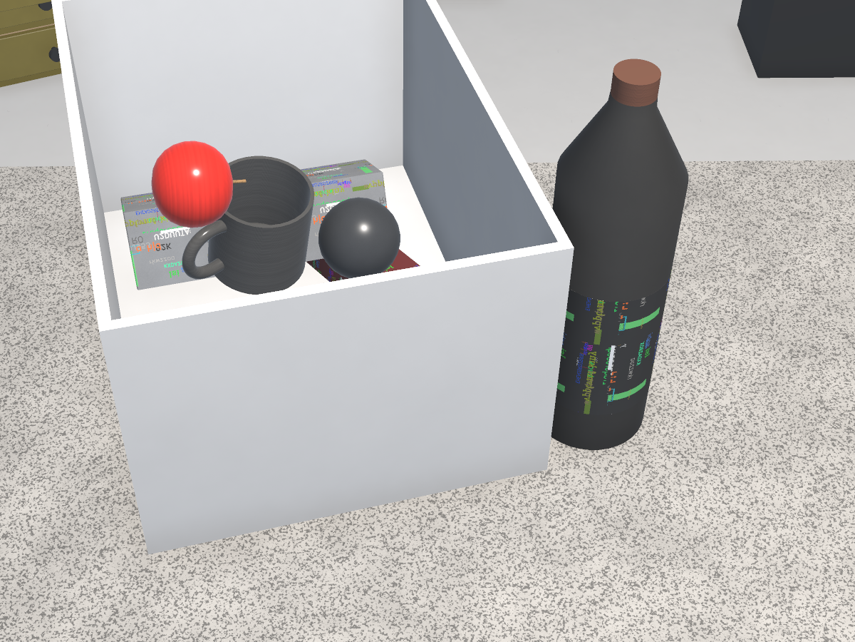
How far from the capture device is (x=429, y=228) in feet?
3.894

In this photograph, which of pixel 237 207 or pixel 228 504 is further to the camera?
pixel 237 207

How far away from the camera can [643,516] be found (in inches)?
37.70

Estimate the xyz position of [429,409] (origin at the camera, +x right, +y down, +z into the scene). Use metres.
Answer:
(0.002, 0.061, 0.903)

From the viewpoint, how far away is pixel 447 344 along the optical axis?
86.4cm

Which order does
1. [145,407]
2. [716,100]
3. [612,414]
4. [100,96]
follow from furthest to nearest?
1. [716,100]
2. [100,96]
3. [612,414]
4. [145,407]

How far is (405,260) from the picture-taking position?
3.588 feet

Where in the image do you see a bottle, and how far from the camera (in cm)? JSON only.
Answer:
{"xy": [616, 259], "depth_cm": 86.8}

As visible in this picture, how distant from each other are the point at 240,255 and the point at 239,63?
0.216 meters

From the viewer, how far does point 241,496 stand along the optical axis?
910mm

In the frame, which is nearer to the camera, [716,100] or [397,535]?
[397,535]

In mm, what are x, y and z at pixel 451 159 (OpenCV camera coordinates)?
(20, -132, 1069)

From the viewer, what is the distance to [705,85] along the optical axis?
99.77 inches

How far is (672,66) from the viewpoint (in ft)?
8.465

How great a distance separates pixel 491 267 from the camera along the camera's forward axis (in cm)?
82.6

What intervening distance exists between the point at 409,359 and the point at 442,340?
0.99 inches

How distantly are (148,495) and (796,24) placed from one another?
1942mm

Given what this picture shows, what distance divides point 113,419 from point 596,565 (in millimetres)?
389
